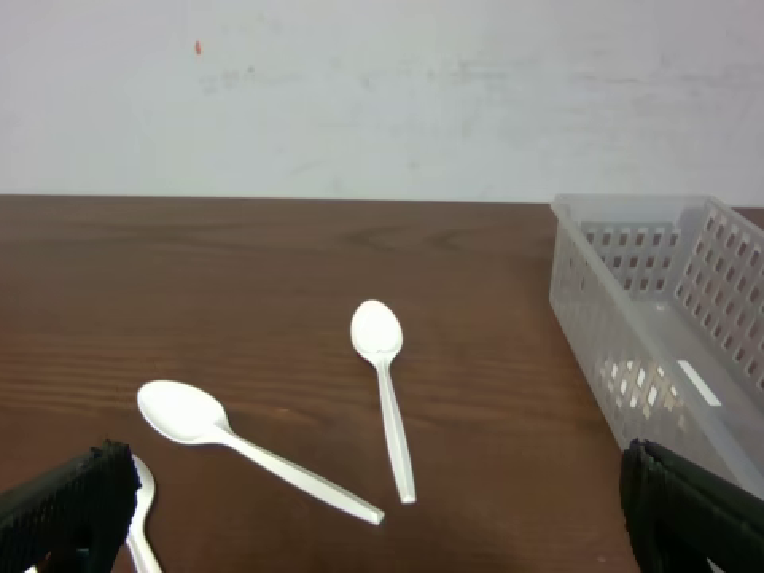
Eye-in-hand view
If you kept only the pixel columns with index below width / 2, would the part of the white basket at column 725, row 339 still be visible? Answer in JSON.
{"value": "no"}
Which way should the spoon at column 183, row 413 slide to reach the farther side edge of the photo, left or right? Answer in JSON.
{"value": "right"}
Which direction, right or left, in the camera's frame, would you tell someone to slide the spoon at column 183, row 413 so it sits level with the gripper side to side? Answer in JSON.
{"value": "right"}
